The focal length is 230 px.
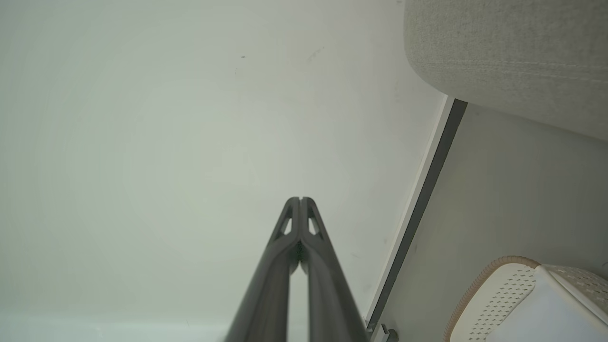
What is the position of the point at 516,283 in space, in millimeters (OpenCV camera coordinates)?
(377, 166, 391)

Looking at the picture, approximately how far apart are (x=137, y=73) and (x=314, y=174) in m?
0.504

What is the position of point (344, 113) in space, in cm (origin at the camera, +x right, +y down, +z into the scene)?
(11.1, -20.0, 61.5)

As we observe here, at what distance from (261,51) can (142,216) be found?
606mm

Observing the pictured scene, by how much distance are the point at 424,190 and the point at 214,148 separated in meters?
0.652

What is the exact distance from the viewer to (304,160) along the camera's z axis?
0.671 m

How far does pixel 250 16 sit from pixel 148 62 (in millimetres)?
257

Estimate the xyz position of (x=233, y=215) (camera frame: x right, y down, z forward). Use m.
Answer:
(-0.222, 0.083, 0.748)

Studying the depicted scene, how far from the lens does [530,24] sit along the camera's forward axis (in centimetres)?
15.1

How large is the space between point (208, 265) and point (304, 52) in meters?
0.756

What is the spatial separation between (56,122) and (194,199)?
1.266ft

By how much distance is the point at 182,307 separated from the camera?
3.114ft

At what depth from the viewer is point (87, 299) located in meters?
0.894

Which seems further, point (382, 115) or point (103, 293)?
point (103, 293)

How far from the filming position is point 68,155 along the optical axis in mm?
611

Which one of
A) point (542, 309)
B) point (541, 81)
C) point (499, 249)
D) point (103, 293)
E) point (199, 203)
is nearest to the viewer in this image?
point (541, 81)

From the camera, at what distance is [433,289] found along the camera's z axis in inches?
28.58

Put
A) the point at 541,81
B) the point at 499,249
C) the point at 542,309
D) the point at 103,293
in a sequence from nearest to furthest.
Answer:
the point at 541,81, the point at 542,309, the point at 499,249, the point at 103,293

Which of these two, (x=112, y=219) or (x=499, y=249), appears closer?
(x=499, y=249)

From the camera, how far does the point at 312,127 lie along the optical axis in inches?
24.68

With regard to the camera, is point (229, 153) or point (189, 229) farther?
point (189, 229)

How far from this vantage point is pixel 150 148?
2.046ft

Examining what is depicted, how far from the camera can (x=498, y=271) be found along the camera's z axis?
373 millimetres
